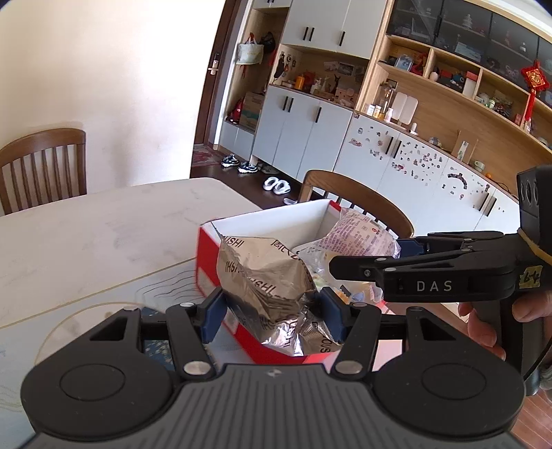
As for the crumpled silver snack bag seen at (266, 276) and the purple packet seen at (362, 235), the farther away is the purple packet.
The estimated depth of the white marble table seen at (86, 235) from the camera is 384 mm.
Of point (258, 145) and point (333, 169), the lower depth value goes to point (333, 169).
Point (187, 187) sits 615 mm from the camera.
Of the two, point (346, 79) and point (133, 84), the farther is point (346, 79).
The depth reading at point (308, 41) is 1880 mm.
